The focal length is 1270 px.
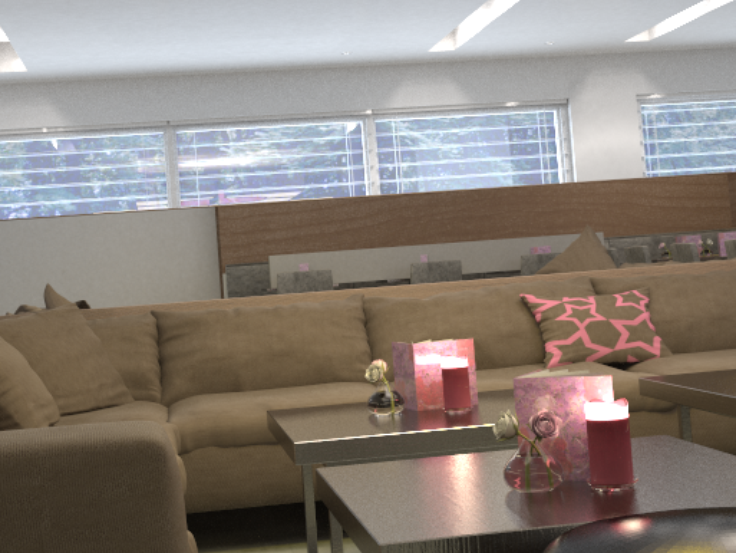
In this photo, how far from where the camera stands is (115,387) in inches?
151

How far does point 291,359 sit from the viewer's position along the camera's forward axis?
402 centimetres

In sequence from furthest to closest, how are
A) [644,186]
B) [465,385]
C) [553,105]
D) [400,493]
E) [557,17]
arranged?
[553,105] > [557,17] > [644,186] > [465,385] > [400,493]

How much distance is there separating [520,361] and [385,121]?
7244 mm

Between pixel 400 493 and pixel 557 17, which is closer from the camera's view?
pixel 400 493

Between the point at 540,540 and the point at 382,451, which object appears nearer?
the point at 540,540

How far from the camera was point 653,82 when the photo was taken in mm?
11420

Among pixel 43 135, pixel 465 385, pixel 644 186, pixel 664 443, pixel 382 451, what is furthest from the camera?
pixel 43 135

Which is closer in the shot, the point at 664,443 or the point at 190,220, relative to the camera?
the point at 664,443

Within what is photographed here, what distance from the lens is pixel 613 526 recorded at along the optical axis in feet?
4.94

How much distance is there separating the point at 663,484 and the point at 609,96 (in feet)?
32.1

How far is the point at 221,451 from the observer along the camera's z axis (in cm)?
350

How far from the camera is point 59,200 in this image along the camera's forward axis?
10.7m

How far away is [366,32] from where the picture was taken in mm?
9395

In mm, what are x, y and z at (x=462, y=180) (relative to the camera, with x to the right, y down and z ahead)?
(843, -859, 11295)

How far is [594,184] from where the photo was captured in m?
4.57

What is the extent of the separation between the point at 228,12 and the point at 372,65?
286 centimetres

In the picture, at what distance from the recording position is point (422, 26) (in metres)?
9.33

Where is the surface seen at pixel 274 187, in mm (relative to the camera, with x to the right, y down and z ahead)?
(-806, -769, 10912)

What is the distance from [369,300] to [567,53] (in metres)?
7.45

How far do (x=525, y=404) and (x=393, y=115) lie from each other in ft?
30.4

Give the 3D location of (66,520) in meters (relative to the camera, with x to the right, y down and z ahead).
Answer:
(-0.27, 0.22, 1.15)

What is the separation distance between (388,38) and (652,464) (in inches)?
312
